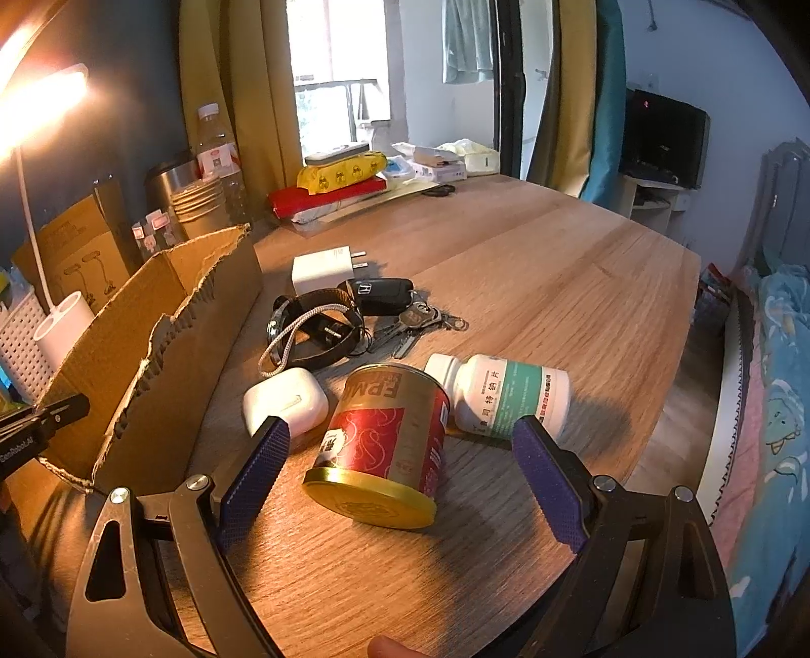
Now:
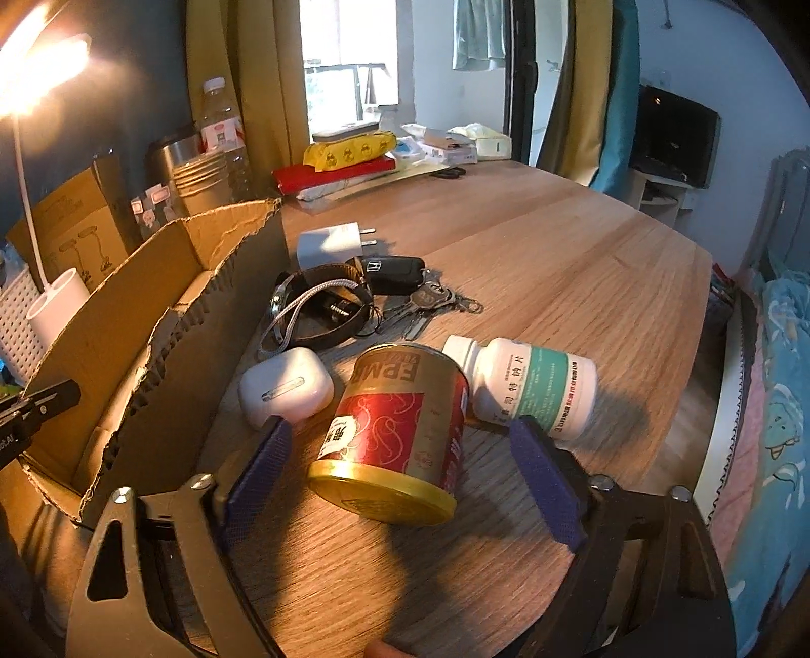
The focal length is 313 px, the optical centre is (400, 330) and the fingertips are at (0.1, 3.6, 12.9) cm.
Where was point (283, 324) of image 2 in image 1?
[281, 347]
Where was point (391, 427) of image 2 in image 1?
[375, 438]
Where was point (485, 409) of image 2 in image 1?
[465, 420]
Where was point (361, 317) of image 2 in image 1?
[353, 338]
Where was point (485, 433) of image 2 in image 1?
[468, 443]
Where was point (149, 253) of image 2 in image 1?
[140, 282]
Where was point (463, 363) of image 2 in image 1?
[443, 380]
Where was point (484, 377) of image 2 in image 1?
[463, 392]
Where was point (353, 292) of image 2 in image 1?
[344, 315]
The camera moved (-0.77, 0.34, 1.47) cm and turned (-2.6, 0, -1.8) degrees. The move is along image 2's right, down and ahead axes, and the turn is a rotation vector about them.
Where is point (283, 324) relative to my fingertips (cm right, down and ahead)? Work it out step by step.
Same point in image 1: (281, 347)
Lens distortion: small
Without the rotation = (281, 347) rotated by (2.6, 0, 1.8) degrees = (281, 329)
Shift in y = 329 - 324 = 5 px, too small to triangulate
Depth ~ 18.0 cm
Right of the camera ~ -7.1 cm
Down from the camera ~ -0.4 cm
Offset = (right, down, depth) - fingertips = (-7.1, -0.4, 18.0) - (0.1, 3.6, 12.9) = (-7.2, -4.0, 5.1) cm
Between the fingers? no
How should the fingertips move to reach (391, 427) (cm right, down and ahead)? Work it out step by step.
Same point in image 1: (375, 438)
Lens distortion: small
Without the rotation = (375, 438) rotated by (2.6, 0, 1.8) degrees = (372, 422)
Shift in x = 372 - 391 = -19 px
Pixels from centre = 372 - 400 = -28 px
Depth = (focal length * move right - pixels from centre * move ahead) / shift = (313 * (-0.77) - (-28) * 1.47) / (-19) = (-241.01 - (-41.16)) / (-19) = -199.85 / (-19) = 10.5 cm
Right of the camera = (x - centre x) * depth / focal length = (391 - 400) * 10.5 / 313 = -0.3 cm
Down from the camera = (y - centre y) * depth / focal length = (427 - 330) * 10.5 / 313 = 3.3 cm
Offset = (right, down, depth) - fingertips = (-0.3, 3.3, 10.5) - (0.1, 3.6, 12.9) = (-0.4, -0.3, -2.4) cm
Between the fingers? yes
